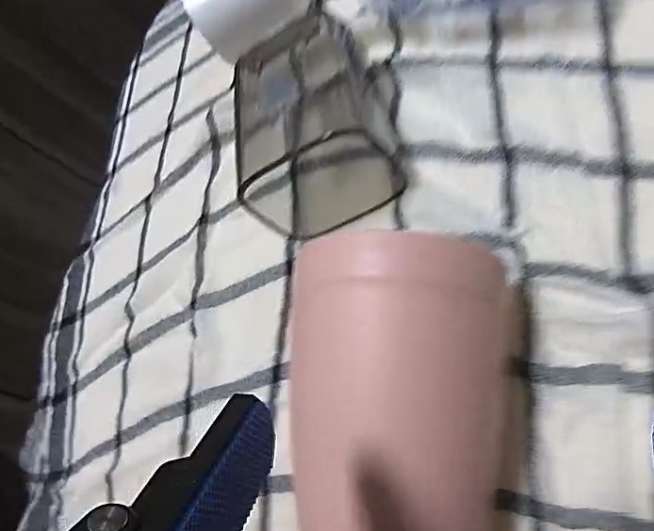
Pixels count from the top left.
Give a pixel on the pink cup, and its distance along the optical axis in m. (398, 419), 0.164 m
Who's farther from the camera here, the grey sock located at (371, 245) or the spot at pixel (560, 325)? Not in this picture.
Along the viewing direction, how far away is the spot at pixel (70, 410) (m)? 0.350
